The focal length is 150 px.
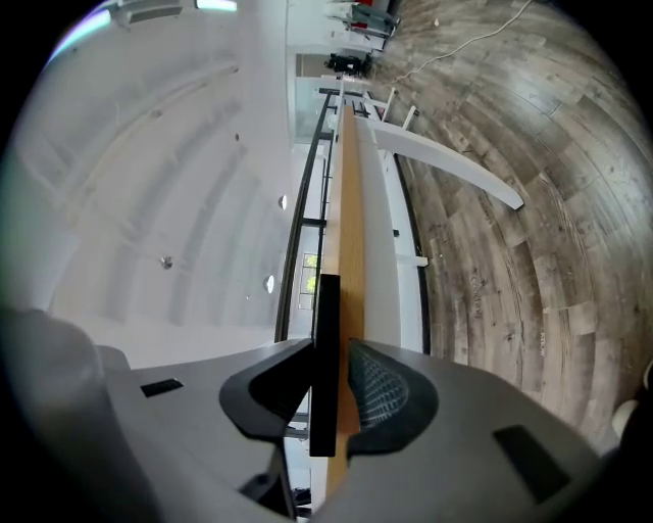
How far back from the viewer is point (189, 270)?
111.41 inches

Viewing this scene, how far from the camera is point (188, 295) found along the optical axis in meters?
2.80

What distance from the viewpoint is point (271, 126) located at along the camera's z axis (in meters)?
3.74

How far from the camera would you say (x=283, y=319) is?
3.109ft
